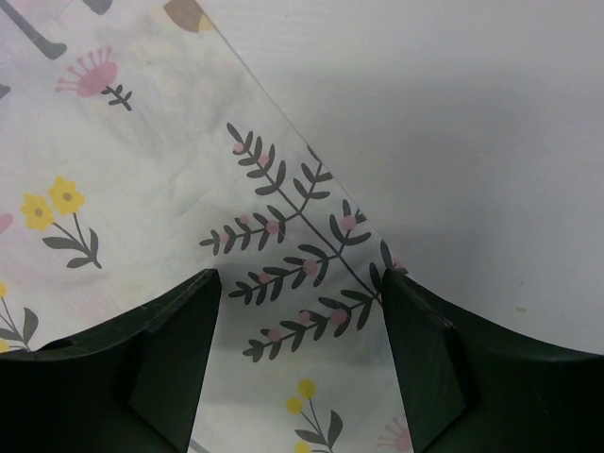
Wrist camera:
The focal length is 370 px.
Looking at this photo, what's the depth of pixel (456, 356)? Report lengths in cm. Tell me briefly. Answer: About 7.6cm from the camera.
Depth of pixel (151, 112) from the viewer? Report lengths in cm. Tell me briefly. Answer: Its depth is about 14.2cm.
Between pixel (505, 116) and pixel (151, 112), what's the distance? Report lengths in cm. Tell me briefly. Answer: About 13.5cm apart.
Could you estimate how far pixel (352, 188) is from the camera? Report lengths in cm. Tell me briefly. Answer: The depth is 14.4cm.
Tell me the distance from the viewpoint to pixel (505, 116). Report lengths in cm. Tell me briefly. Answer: It's 13.9cm away.
